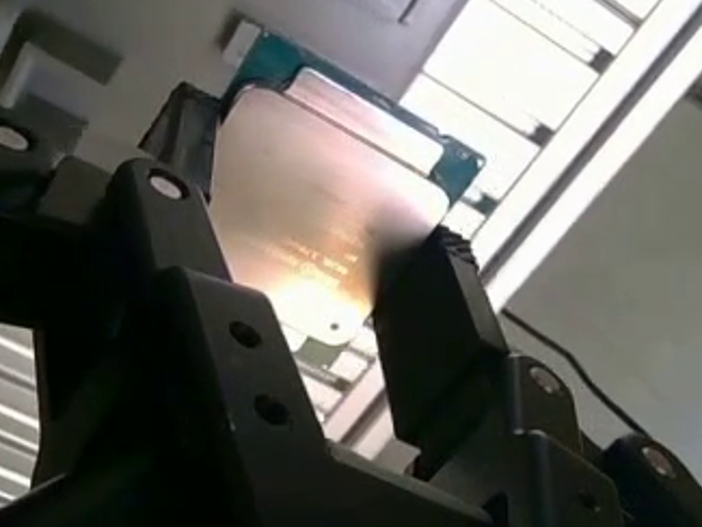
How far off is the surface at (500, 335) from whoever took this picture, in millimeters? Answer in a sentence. The surface at (500, 335) appears at a camera distance of 130 mm.
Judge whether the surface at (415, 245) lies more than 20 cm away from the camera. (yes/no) No.
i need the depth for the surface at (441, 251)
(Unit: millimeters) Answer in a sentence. The z-distance from the camera to the surface at (441, 251) is 148 mm.
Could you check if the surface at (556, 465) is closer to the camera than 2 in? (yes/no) No.
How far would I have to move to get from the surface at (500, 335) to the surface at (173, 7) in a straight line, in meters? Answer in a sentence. The straight-line distance between the surface at (500, 335) and the surface at (173, 7) is 0.25 m.
